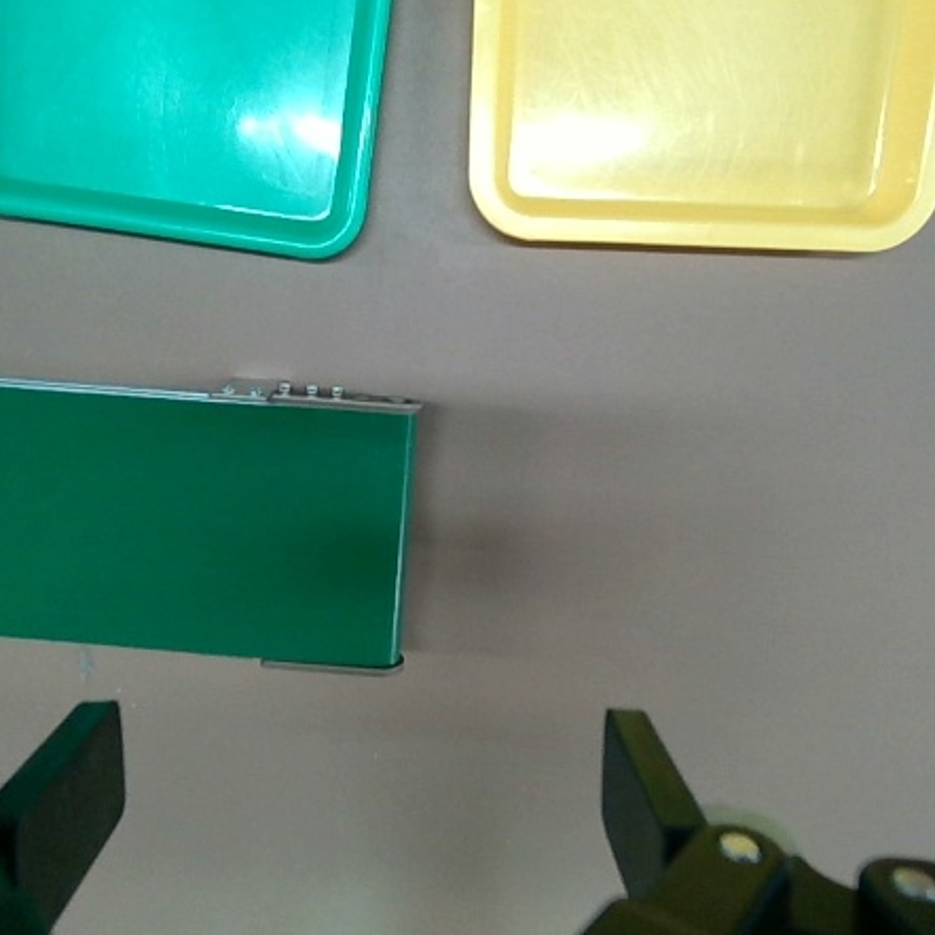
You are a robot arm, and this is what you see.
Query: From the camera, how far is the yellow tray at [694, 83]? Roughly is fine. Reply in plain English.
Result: Approximately 468 mm.
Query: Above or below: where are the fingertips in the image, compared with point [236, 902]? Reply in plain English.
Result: The fingertips appear above point [236, 902] in the image.
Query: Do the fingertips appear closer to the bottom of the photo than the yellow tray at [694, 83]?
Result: Yes.
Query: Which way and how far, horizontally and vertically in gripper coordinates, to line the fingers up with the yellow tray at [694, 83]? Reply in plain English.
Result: The gripper should go 170 mm to the right and 223 mm up.
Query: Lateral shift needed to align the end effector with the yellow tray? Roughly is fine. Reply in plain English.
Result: Maybe 170 mm to the right.
